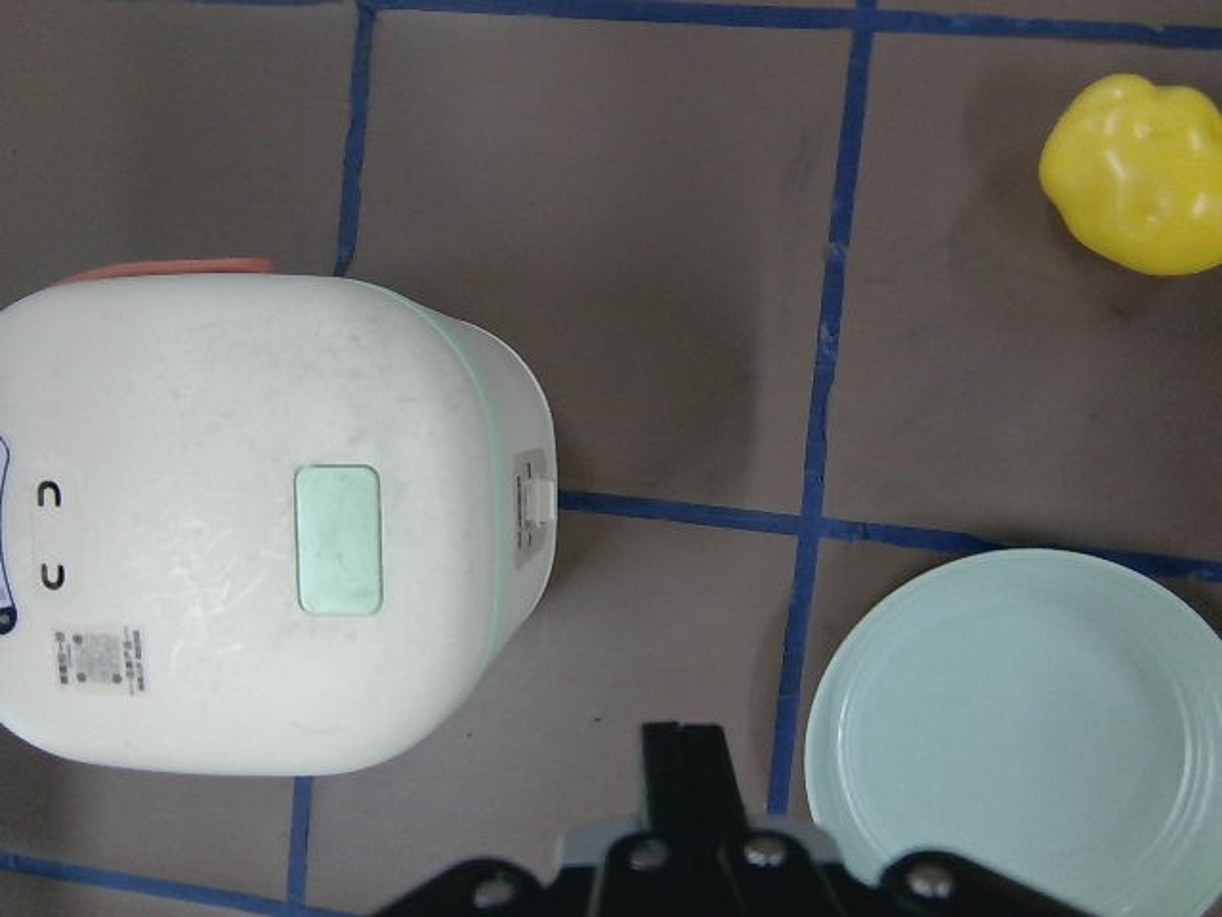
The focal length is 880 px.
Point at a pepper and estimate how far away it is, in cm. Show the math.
Position in the image: (1131, 163)
Edges: (1130, 75), (1130, 268)
Size in the image = 268 − 75 = 193 px
Physical size ≈ 7.9 cm
Depth = focal length × physical size / size in the image = 880 × 7.9 / 193 = 36.0 cm
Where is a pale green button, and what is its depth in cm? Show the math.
Position in the image: (337, 495)
Edges: (338, 467), (338, 614)
Size in the image = 614 − 467 = 147 px
Physical size ≈ 4.4 cm
Depth = focal length × physical size / size in the image = 880 × 4.4 / 147 = 26.3 cm
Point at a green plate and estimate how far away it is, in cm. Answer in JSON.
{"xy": [1016, 717], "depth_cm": 41.8}
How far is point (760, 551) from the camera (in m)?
0.436
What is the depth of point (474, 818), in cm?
46.3
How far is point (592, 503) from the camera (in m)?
0.444
